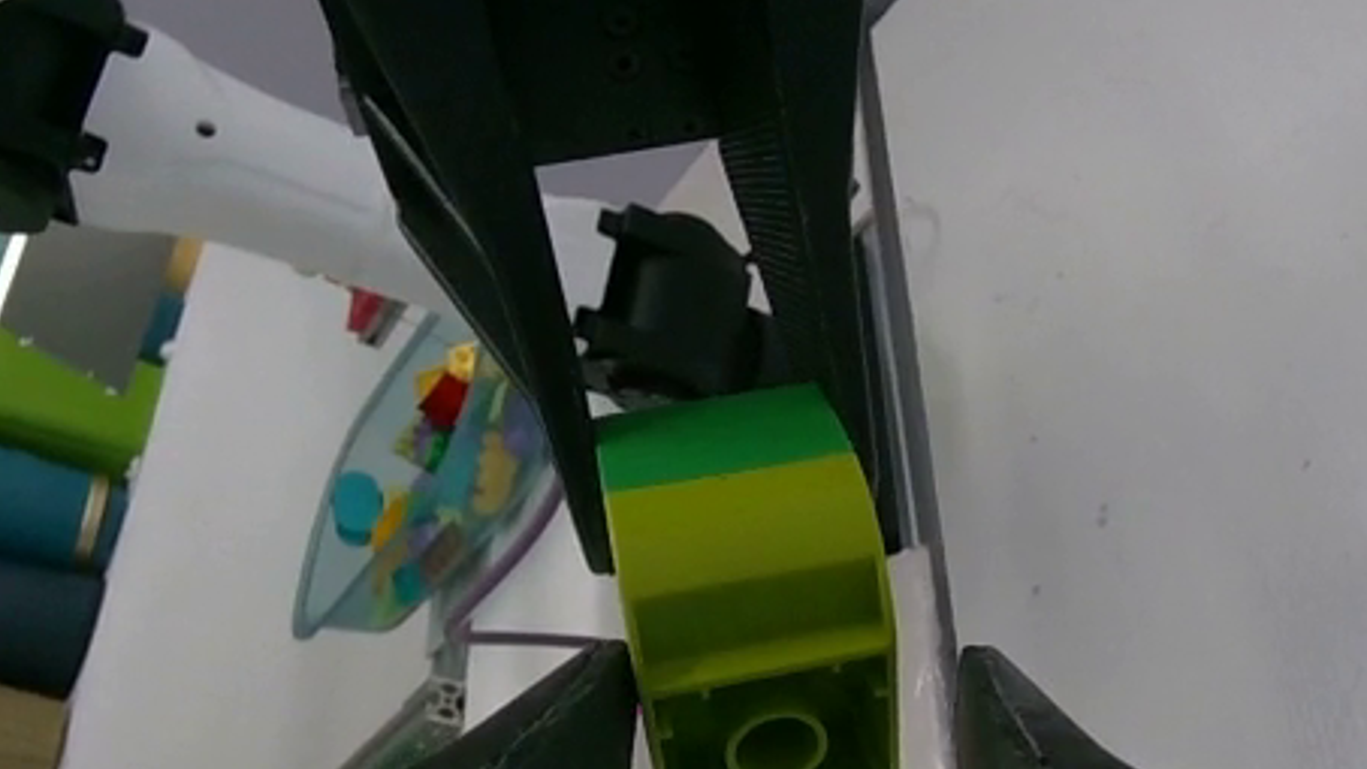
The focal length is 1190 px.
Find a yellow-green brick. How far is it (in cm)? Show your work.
Pixel: (746, 616)
Opposite edges: (629, 643), (891, 596)
Size in pixels = √((891 − 629)² + (643 − 596)²) = 266 px
Actual size ≈ 3.1 cm
Depth = focal length × actual size / size in pixels = 1190 × 3.1 / 266 = 13.9 cm
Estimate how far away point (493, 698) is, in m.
0.875
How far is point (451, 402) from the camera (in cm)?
98.3
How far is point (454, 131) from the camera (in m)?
0.141
